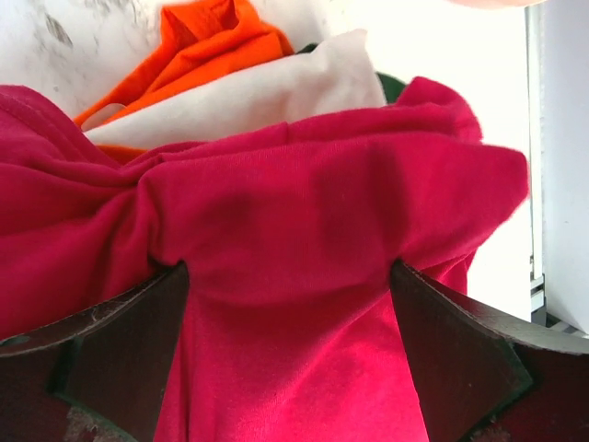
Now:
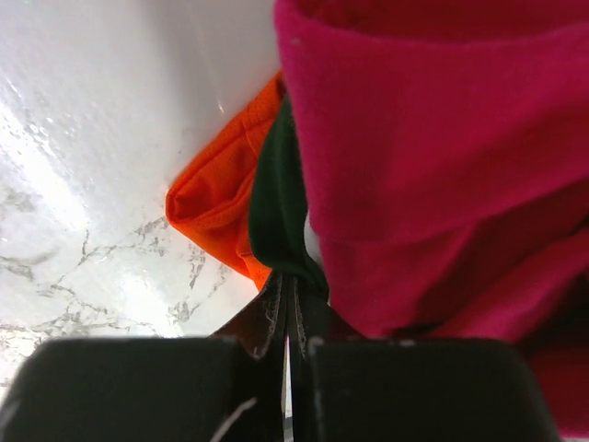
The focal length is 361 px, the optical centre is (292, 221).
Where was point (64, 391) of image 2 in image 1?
on the gripper
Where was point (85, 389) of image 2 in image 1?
on the gripper
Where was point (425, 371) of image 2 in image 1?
on the gripper
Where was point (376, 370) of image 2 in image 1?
on the gripper
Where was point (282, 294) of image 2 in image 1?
on the gripper
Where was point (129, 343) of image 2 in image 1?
on the gripper
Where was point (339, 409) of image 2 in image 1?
on the gripper
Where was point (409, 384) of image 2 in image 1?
on the gripper
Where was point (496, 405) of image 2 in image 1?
on the gripper
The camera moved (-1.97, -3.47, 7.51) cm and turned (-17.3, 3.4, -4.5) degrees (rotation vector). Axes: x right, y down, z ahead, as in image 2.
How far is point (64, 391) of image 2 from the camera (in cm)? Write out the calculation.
In image 1: it moves with the camera, so can't triangulate
Estimated depth ≈ 3.1 cm
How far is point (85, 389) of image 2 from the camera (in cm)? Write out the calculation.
In image 1: it moves with the camera, so can't triangulate
Estimated depth ≈ 3.1 cm
